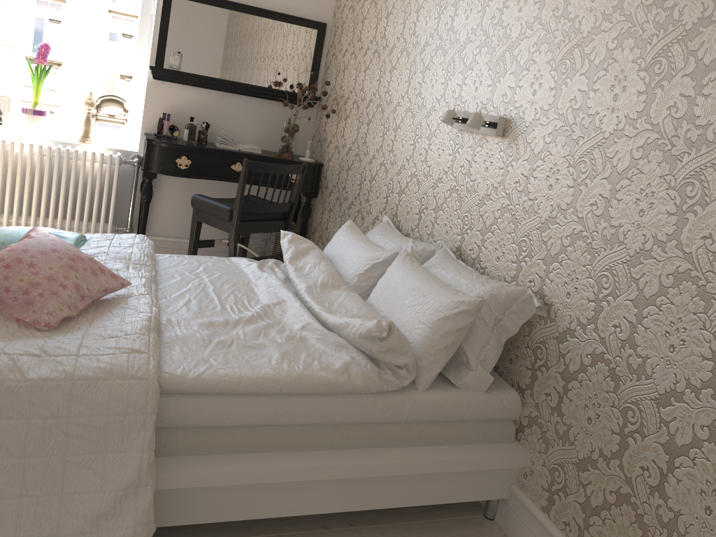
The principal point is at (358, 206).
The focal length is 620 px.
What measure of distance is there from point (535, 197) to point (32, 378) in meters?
1.49

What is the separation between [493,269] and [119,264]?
50.7 inches

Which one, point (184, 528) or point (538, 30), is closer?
point (184, 528)

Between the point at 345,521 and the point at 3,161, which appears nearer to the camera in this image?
the point at 345,521

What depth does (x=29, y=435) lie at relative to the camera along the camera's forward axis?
1.35 m

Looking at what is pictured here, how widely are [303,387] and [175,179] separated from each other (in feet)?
8.90

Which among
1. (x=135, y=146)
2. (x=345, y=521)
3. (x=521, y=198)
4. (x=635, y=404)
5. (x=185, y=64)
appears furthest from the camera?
(x=135, y=146)

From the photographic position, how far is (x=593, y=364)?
168 centimetres

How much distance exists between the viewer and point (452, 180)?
248 cm

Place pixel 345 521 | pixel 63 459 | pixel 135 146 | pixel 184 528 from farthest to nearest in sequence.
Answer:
1. pixel 135 146
2. pixel 345 521
3. pixel 184 528
4. pixel 63 459

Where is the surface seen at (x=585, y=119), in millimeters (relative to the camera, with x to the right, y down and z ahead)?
(668, -256, 1810)

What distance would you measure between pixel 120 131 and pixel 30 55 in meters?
0.69

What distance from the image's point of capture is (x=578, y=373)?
5.66 ft

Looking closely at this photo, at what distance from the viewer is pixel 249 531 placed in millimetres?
1724

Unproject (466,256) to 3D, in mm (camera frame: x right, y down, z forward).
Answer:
(409, 188, 2320)

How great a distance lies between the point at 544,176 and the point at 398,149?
1.11 metres

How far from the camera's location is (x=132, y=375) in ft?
4.72

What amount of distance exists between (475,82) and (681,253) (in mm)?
1149

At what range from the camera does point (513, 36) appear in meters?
2.20

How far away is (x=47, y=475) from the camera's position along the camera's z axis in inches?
52.9

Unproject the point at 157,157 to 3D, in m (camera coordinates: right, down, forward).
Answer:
(-1.17, -0.29, 3.62)

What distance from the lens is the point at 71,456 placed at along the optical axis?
137 centimetres

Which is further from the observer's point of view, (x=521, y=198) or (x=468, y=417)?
(x=521, y=198)
